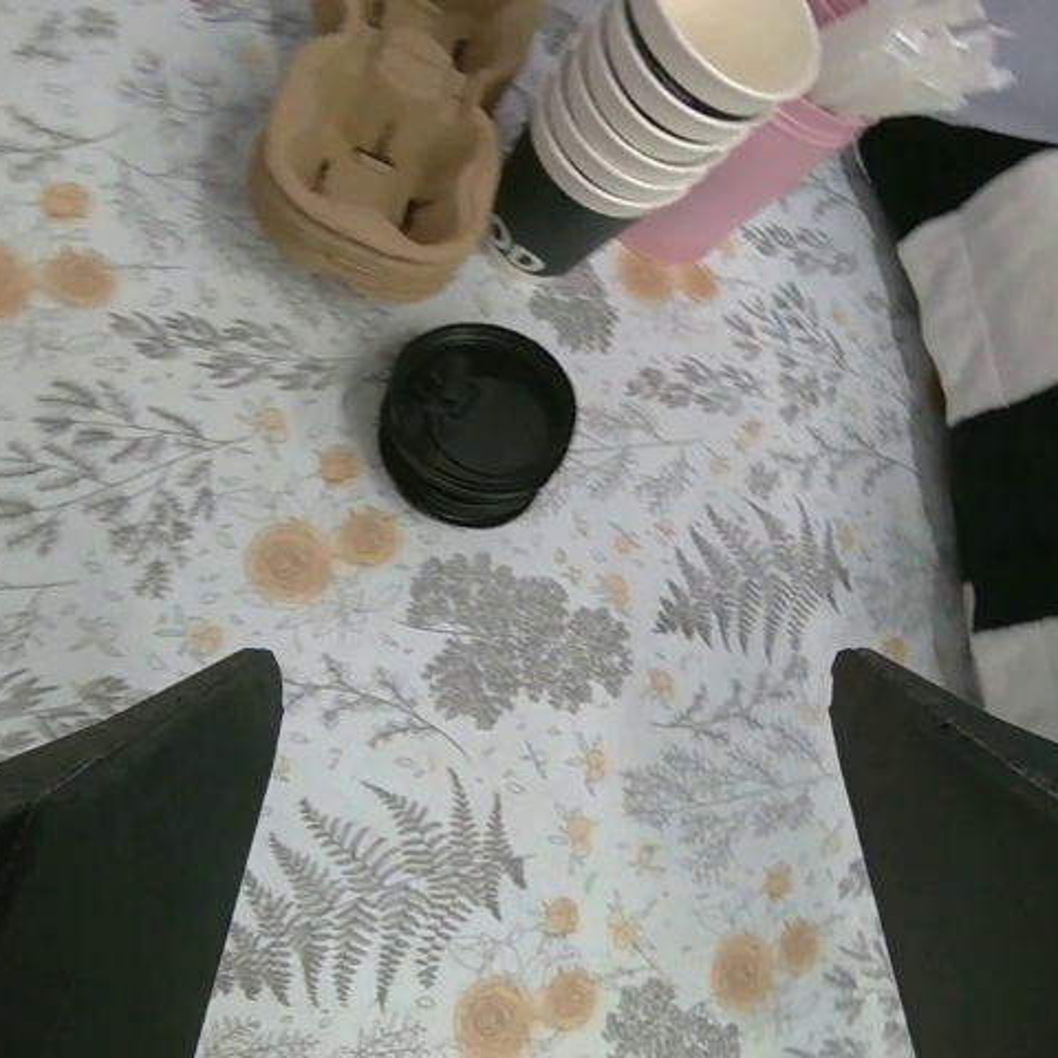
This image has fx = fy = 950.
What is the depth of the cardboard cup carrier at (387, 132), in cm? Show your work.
Real size ≈ 10.7 cm
Edges: (271, 105), (498, 159)
Size in pixels = √((498 − 271)² + (159 − 105)²) = 233 px
Depth = focal length × real size ÷ size in pixels = 950 × 10.7 ÷ 233 = 43.6 cm
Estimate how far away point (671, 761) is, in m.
0.525
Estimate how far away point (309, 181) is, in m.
0.447
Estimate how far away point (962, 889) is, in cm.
10.1
